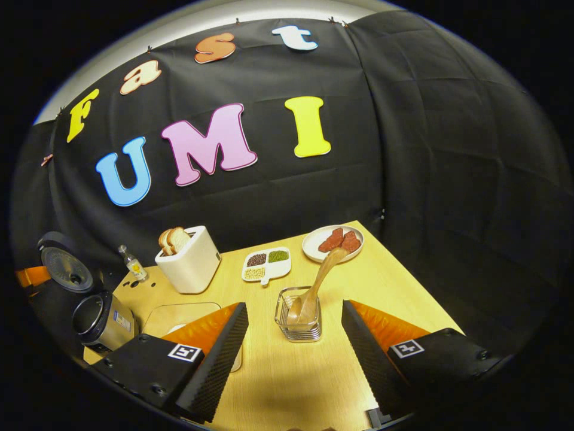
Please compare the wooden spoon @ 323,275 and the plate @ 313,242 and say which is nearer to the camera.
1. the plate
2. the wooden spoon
2. the wooden spoon
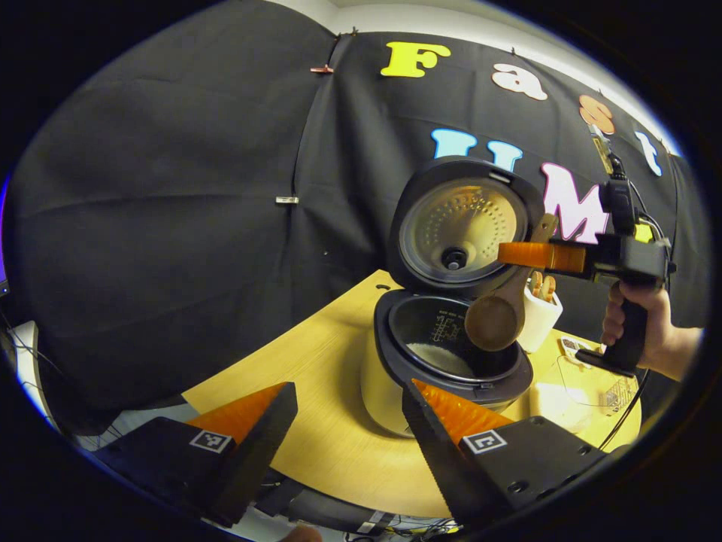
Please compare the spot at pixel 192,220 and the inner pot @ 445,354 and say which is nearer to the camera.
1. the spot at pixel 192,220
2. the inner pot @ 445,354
2. the inner pot @ 445,354
